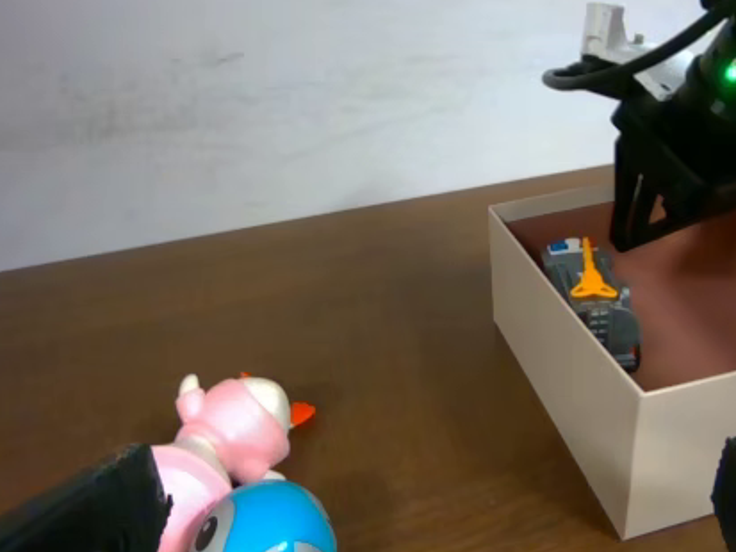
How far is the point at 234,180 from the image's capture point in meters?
0.613

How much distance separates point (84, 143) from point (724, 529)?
0.612 meters

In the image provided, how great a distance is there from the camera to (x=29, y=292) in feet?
1.909

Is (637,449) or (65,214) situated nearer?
(637,449)

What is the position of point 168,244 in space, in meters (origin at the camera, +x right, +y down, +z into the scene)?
(-0.203, -0.033, 0.628)

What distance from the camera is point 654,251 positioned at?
40.9 cm

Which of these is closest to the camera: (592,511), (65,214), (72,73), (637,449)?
(637,449)

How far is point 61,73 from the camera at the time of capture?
551 millimetres

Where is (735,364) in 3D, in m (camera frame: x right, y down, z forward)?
(0.230, 0.056, 0.336)

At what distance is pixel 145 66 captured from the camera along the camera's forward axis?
0.554 metres

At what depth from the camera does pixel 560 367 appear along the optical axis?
30.2cm

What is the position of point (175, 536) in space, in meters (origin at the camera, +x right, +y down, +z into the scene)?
(-0.083, 0.115, 0.268)

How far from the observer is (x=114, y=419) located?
1.315ft

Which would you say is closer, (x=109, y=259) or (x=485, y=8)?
(x=485, y=8)

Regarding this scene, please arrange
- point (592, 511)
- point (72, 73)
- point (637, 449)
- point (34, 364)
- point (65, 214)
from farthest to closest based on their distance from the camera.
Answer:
point (65, 214) → point (72, 73) → point (34, 364) → point (592, 511) → point (637, 449)

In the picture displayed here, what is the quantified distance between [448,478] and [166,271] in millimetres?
371

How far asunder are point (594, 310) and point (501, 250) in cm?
7.9

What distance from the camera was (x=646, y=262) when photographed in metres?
0.411

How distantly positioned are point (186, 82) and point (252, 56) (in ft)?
0.218

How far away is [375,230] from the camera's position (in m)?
0.585

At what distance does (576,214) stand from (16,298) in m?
0.504

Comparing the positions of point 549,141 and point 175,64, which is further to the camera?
point 549,141

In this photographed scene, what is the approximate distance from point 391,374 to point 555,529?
152 millimetres
